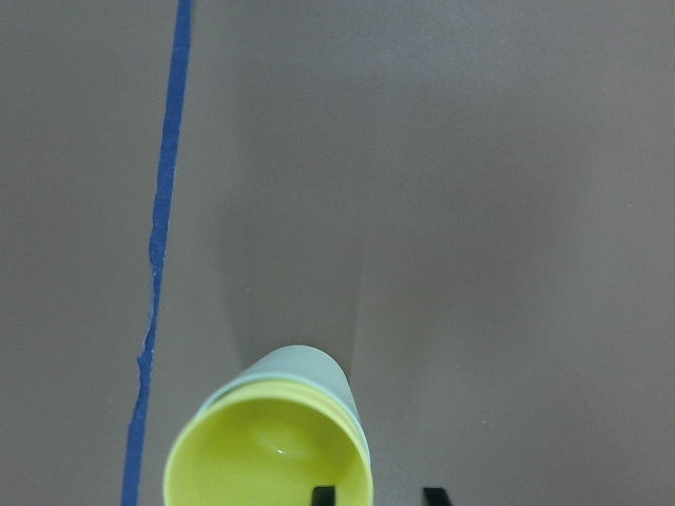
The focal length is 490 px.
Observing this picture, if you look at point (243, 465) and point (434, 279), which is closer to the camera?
point (243, 465)

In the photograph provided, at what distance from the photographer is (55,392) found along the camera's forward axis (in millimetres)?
289

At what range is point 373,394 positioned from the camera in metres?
0.283

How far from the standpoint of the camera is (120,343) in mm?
285

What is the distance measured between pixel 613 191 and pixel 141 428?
304 millimetres

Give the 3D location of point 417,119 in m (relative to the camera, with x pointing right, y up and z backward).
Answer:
(0.044, 0.073, -0.271)

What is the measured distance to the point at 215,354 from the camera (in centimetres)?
28.4

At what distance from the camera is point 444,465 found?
0.285m

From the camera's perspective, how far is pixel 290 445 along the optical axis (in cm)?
23.9

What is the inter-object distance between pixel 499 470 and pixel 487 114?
206 millimetres

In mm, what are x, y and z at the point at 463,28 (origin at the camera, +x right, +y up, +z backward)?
(69, 122, -266)

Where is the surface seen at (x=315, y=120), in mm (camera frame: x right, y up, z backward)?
(-12, 73, -272)

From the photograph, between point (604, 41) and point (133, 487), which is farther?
point (133, 487)

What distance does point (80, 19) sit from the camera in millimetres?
272

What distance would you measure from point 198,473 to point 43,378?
0.143 meters

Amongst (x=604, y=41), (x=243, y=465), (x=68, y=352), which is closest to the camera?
(x=243, y=465)

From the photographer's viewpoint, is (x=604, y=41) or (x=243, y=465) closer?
(x=243, y=465)

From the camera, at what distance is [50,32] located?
0.895ft

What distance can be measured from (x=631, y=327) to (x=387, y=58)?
20.5 centimetres

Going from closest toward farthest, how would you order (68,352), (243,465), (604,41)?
(243,465) → (604,41) → (68,352)

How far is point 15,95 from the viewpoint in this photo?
27.6 cm

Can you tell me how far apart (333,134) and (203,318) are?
0.426ft

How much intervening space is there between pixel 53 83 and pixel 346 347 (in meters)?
0.225
